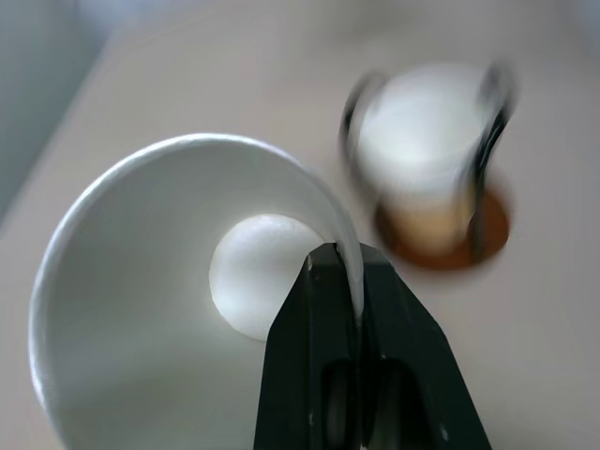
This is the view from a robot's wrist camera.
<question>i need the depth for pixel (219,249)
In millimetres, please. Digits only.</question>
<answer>130</answer>
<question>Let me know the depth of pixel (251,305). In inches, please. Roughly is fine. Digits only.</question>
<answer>5</answer>
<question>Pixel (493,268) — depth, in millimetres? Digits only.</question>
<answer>270</answer>
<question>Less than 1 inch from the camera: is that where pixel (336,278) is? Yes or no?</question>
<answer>no</answer>
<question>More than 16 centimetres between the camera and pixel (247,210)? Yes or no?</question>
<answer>no</answer>
